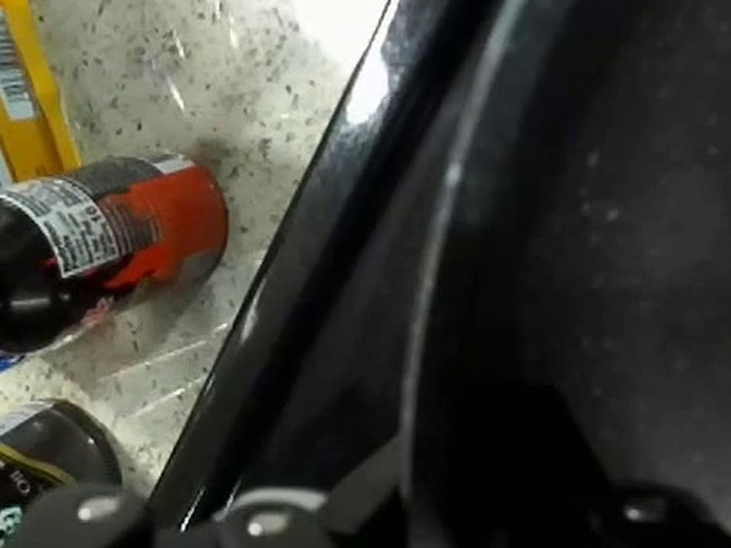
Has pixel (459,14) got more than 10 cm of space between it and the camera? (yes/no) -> Yes
